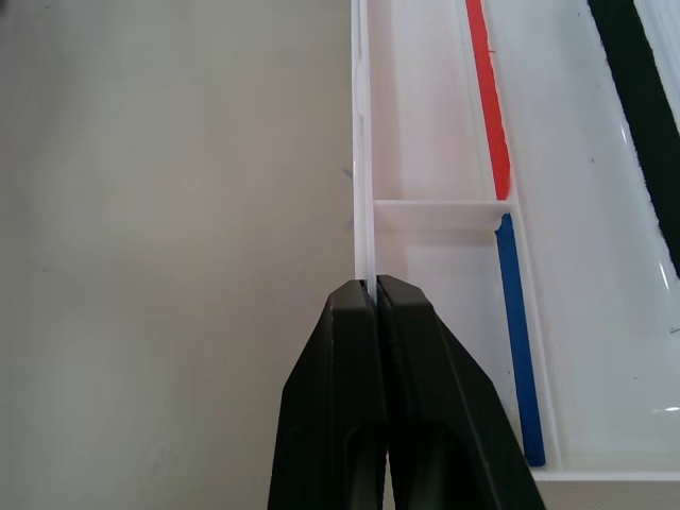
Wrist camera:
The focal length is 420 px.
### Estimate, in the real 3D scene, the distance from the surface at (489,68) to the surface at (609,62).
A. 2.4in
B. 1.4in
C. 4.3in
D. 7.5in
B.

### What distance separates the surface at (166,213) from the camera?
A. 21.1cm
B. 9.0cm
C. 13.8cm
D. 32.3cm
C.

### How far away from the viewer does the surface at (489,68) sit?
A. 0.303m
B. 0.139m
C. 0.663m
B.

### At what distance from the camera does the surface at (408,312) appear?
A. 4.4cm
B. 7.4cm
B.

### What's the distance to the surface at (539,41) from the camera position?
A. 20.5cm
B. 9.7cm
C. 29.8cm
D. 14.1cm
D.

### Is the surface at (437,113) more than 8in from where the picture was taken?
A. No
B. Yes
A.

